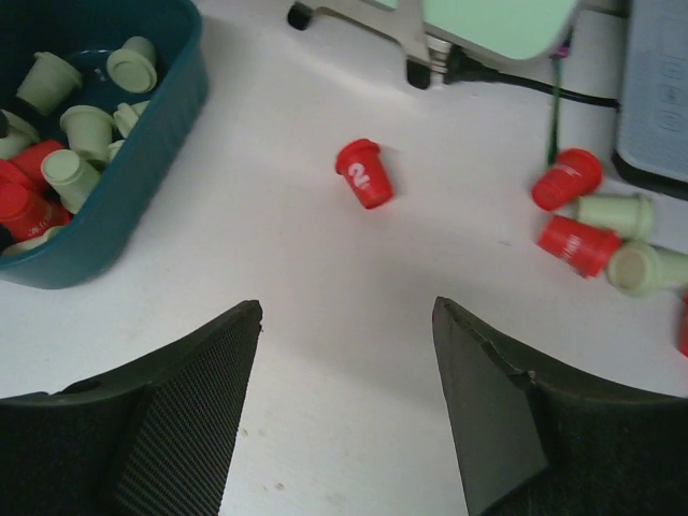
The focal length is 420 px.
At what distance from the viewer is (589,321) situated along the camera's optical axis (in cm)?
27.7

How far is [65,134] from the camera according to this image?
0.340m

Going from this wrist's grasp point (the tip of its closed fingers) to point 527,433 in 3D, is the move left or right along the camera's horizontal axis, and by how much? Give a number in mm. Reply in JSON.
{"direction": "right", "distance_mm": 36}

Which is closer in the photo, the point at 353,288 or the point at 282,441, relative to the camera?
the point at 282,441

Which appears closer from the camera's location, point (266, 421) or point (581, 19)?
point (266, 421)

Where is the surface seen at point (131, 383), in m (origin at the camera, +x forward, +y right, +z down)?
(0.078, -0.040, 0.023)

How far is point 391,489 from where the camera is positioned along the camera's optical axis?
0.771 ft

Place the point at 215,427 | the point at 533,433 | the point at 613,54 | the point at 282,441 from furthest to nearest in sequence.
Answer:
1. the point at 613,54
2. the point at 282,441
3. the point at 215,427
4. the point at 533,433

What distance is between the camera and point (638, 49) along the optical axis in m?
0.320

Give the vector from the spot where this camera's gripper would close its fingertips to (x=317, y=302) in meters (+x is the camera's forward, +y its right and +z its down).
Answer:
(0.133, -0.014, 0.010)

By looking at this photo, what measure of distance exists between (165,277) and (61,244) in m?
0.070

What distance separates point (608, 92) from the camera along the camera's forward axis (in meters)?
0.363

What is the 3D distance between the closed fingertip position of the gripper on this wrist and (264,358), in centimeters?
13.3

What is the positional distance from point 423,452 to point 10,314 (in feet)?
0.919

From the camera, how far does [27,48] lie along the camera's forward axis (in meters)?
0.339

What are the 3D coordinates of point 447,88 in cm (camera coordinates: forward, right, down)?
(36.6, 8.8, -15.0)

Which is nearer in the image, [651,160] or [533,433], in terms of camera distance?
[533,433]

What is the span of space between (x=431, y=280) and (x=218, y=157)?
19.1 centimetres

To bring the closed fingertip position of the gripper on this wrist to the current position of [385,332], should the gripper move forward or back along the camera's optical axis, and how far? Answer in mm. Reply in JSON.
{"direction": "forward", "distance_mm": 125}

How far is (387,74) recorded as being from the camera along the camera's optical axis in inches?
14.68

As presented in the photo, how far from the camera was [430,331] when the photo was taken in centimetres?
27.4

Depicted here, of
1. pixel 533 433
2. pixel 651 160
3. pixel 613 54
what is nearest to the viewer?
pixel 533 433

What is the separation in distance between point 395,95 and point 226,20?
0.609ft

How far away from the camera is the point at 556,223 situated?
0.284m

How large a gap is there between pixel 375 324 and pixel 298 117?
18.7cm

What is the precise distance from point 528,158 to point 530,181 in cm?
2.2

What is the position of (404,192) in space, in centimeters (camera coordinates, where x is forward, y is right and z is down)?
(32.0, 4.4, -5.1)
